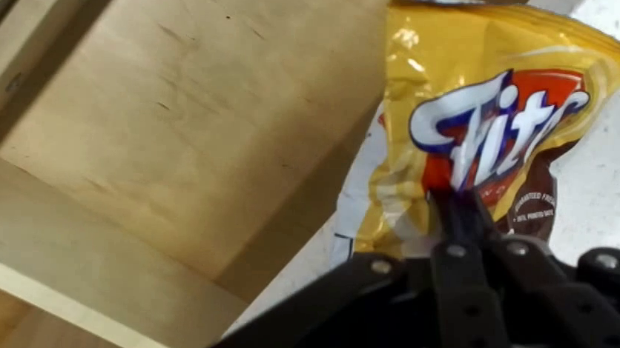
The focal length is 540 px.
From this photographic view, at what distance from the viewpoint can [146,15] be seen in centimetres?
32.8

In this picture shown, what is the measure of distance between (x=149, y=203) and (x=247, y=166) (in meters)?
0.07

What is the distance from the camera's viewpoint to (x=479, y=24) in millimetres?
137

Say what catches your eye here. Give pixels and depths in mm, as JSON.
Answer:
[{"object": "chip bag", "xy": [505, 108], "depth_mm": 145}, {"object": "pulled-out drawer", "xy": [197, 101], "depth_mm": 359}]

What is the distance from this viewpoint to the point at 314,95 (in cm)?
36.8

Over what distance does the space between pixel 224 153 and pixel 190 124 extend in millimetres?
30

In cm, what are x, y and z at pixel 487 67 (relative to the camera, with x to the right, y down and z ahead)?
(4.7, -2.8, 14.0)

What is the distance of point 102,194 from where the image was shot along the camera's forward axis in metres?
0.37

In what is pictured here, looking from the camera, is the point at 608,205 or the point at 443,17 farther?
the point at 608,205

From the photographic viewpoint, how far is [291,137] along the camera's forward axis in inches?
14.88

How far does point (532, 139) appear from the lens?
0.499 feet

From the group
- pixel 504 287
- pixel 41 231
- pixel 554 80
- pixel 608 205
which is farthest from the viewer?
pixel 41 231

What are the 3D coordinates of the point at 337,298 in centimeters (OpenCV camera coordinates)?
(0.6, 2.5, 11.0)

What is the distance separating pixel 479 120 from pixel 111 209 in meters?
0.30

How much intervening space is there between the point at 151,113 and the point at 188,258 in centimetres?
11.2

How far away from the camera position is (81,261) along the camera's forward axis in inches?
13.28

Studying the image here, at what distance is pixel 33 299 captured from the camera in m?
0.30

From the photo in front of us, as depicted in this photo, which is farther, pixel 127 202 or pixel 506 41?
pixel 127 202
